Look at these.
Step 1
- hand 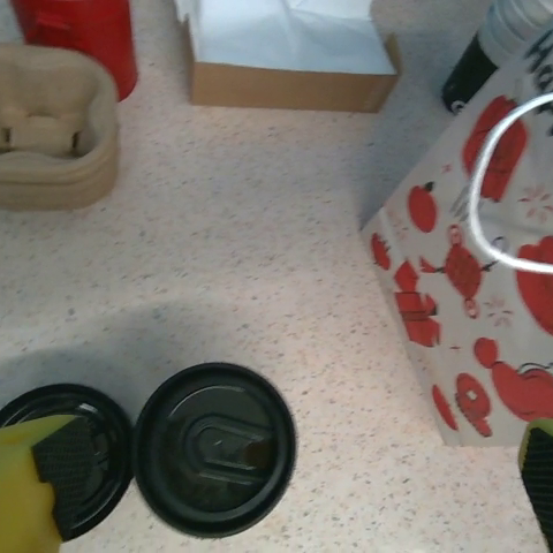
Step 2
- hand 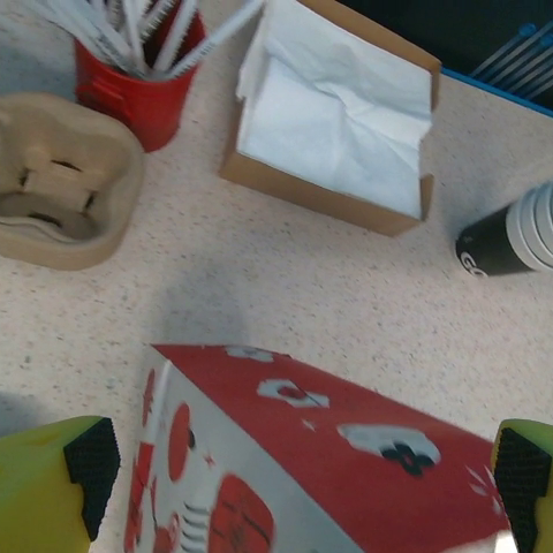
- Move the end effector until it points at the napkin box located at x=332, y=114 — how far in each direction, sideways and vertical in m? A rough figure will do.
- 0.03 m to the right / 0.01 m up
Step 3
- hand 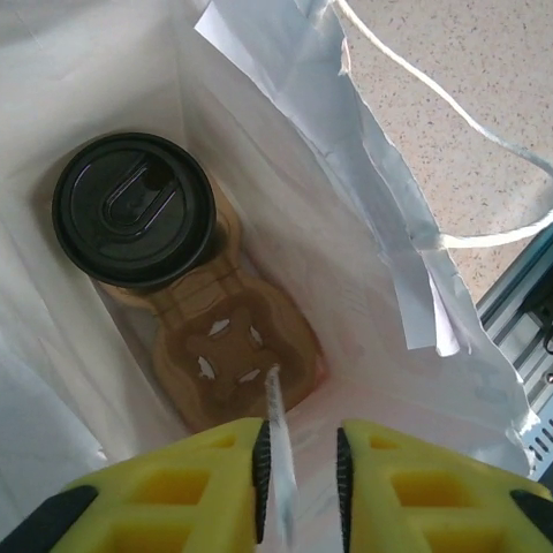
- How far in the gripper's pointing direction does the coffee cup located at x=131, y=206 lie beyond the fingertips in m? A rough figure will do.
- 0.16 m
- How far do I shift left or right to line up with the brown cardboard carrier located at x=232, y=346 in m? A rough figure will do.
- 0.06 m to the left
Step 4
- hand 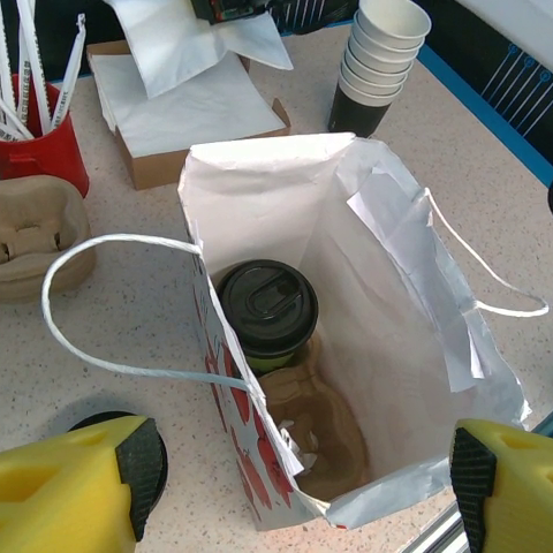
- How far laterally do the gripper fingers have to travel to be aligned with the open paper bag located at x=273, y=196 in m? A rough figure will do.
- 0.02 m to the left
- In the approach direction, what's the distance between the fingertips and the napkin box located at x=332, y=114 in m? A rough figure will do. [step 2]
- 0.40 m
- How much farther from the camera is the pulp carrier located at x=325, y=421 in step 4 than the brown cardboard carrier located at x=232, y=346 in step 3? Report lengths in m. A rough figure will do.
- 0.07 m
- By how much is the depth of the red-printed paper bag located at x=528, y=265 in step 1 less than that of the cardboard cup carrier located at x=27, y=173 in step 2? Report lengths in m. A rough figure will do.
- 0.13 m
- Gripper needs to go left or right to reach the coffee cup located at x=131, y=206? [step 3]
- Left
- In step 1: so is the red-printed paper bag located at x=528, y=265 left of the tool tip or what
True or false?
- False
